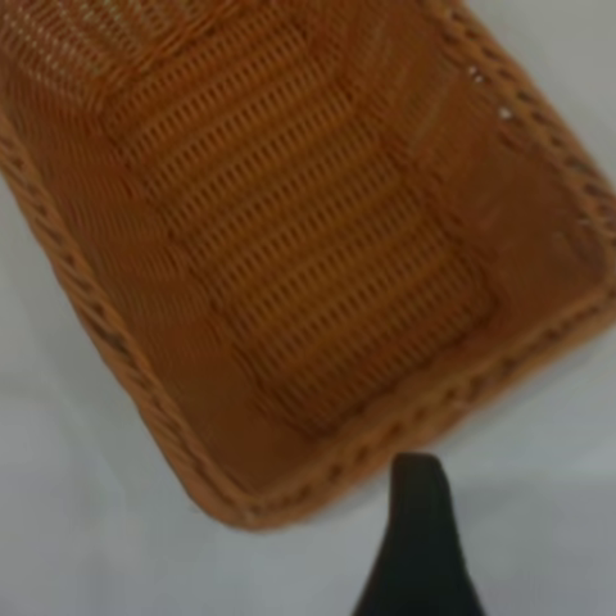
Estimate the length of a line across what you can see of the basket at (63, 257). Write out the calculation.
True size ≈ 20.3 cm
Edge pixels: (67, 295), (491, 36)
Size in the image = √((491 - 67)² + (295 - 36)²) = 497 px
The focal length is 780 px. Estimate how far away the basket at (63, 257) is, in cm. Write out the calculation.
Depth = focal length × true size / size in the image = 780 × 20.3 / 497 = 31.9 cm
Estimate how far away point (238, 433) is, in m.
0.331
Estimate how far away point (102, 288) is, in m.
0.317
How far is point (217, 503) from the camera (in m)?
0.278
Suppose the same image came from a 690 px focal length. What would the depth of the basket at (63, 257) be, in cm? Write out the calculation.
Depth = focal length × true size / size in the image = 690 × 20.3 / 497 = 28.2 cm
